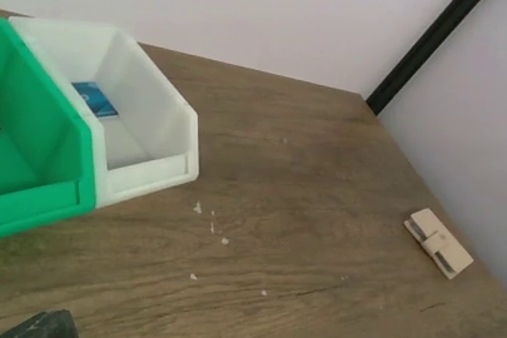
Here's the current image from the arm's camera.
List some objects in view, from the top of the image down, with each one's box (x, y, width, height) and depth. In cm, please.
1. white plastic bin: [10, 16, 189, 191]; 51.8 cm
2. blue card: [71, 81, 47, 37]; 53.9 cm
3. beige plastic part: [404, 209, 69, 70]; 72.1 cm

